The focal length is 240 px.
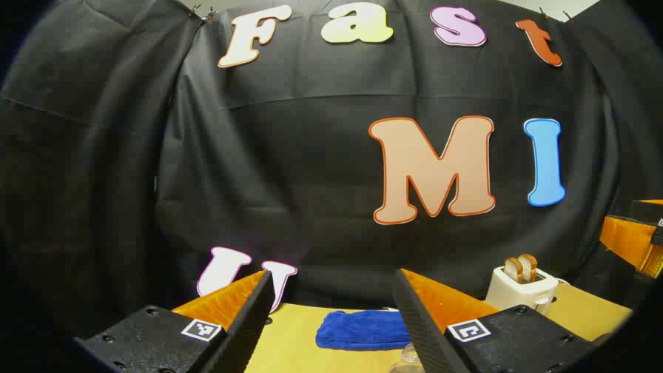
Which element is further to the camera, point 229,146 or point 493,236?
point 229,146

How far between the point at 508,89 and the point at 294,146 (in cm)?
67.2

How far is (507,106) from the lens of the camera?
509mm

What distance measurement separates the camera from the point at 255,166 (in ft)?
2.063

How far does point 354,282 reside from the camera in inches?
24.35

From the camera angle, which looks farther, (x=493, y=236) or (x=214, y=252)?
(x=214, y=252)

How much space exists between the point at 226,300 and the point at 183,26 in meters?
1.223

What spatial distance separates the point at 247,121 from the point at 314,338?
68.1cm

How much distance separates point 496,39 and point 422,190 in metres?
0.666

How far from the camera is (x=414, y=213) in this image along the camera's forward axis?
0.553 m

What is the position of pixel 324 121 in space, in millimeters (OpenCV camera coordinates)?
(-19, -191, 588)

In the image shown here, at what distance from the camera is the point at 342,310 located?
0.586 meters

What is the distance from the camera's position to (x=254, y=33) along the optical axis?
26.83 inches

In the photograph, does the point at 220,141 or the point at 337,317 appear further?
the point at 220,141

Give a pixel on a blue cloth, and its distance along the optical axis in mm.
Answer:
(363, 329), 450 mm

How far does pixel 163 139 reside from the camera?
0.661 metres

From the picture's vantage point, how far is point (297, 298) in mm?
664

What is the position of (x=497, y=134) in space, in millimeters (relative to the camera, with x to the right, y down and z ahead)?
(449, -150, 510)
